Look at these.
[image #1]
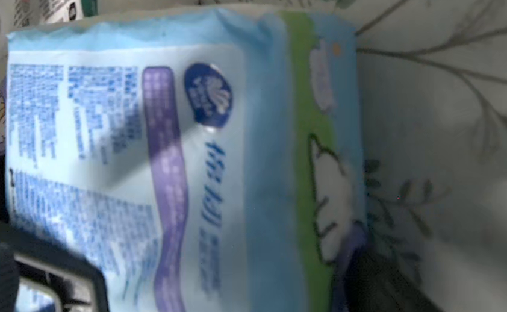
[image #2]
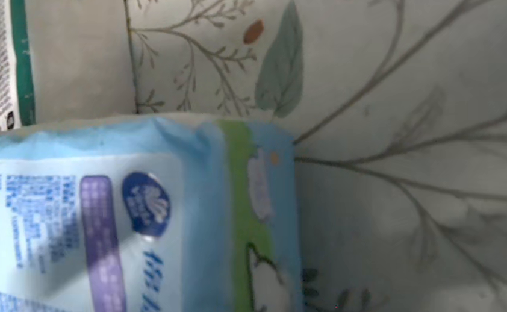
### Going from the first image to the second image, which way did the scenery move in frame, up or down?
down

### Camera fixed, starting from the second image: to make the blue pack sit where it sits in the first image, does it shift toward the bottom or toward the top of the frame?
toward the top

